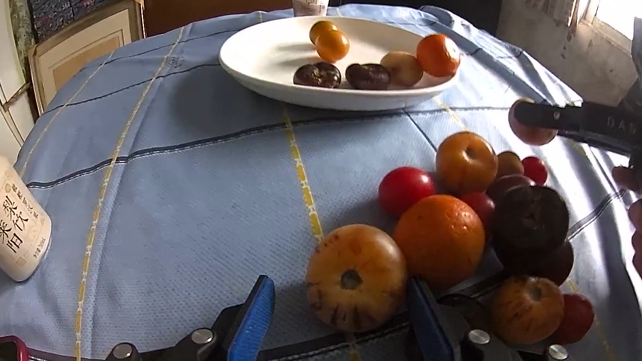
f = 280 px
The dark fruit located at (x=321, y=75) is how far from the white plate located at (x=263, y=56)?
122 millimeters

The orange-brown round fruit located at (x=357, y=270) width?
42 millimeters

Estimate the camera's range to the dark fruit located at (x=321, y=75).
220 millimeters

